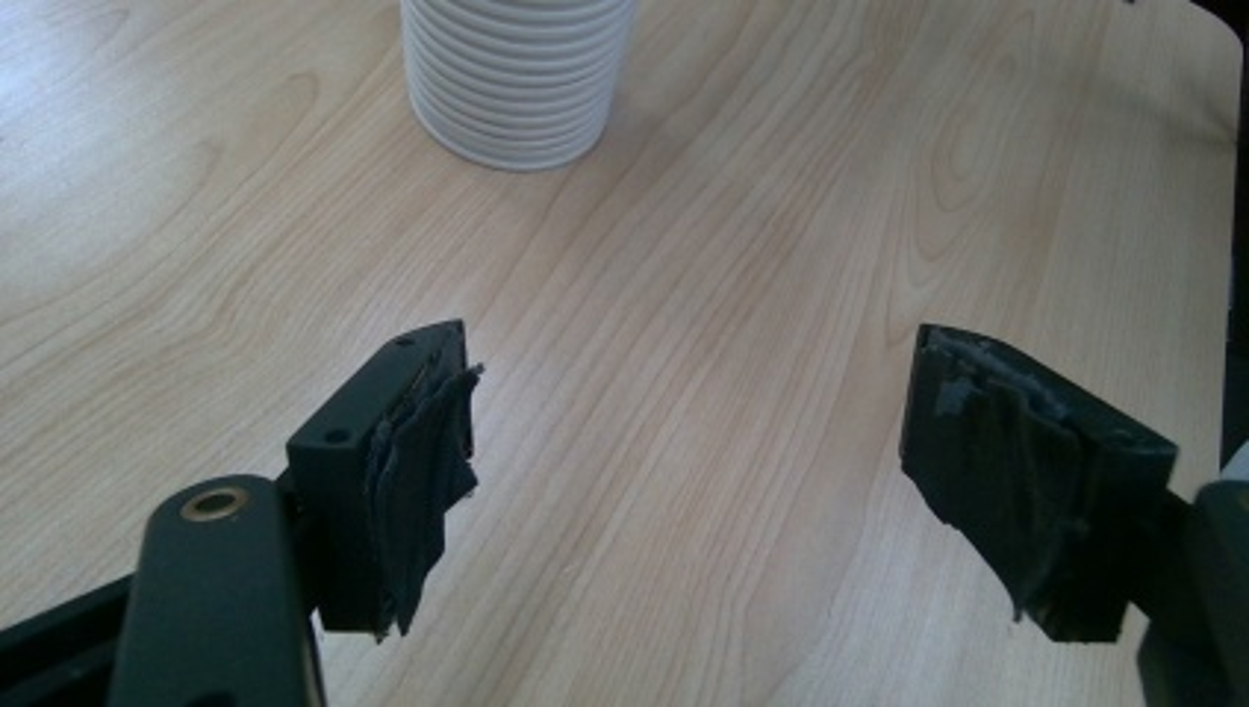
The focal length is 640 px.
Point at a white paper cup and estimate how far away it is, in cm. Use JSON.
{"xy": [514, 63], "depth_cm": 18.5}
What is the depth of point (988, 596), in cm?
18.9
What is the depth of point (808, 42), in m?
0.288
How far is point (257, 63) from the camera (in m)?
0.221
